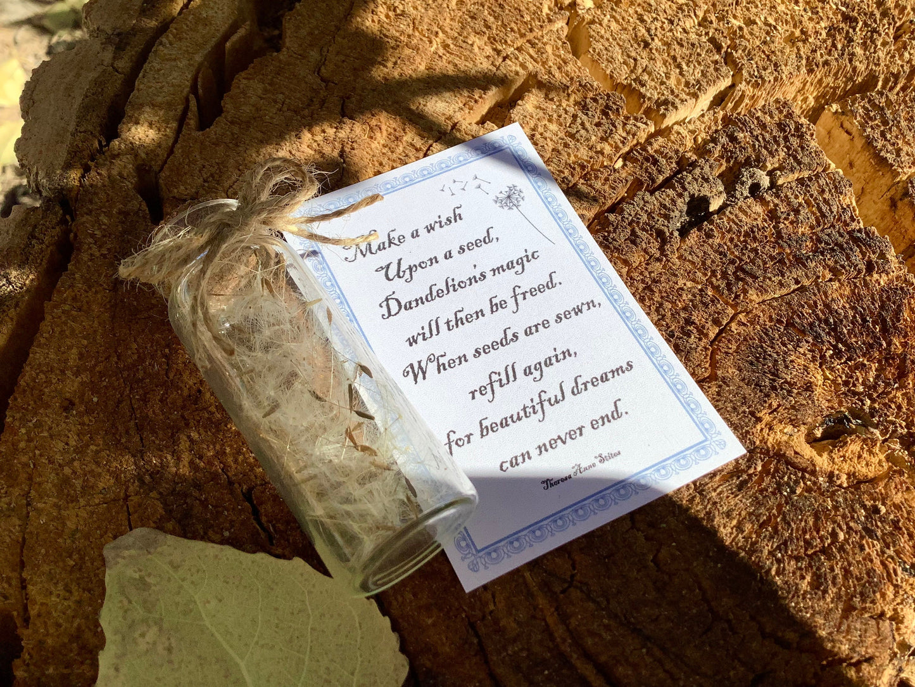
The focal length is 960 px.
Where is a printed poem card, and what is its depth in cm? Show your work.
Position in the image: (514, 348)
Endpoints: (394, 172), (627, 509)
Size in the image = √((627 − 394)² + (509 − 172)²) = 410 px
Real size ≈ 7.1 cm
Depth = focal length × real size / size in the image = 960 × 7.1 / 410 = 16.6 cm
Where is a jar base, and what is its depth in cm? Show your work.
Position in the image: (411, 546)
Endpoints: (356, 590), (475, 499)
Size in the image = √((475 − 356)² + (590 − 499)²) = 150 px
Real size ≈ 2.3 cm
Depth = focal length × real size / size in the image = 960 × 2.3 / 150 = 14.7 cm
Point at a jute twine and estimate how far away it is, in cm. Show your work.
Position in the image: (235, 234)
Endpoints: (125, 279), (378, 194)
Size in the image = √((378 − 125)² + (279 − 194)²) = 267 px
Real size ≈ 4.2 cm
Depth = focal length × real size / size in the image = 960 × 4.2 / 267 = 15.1 cm
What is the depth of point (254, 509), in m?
0.153
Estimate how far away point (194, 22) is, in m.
0.181
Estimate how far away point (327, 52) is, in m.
0.184
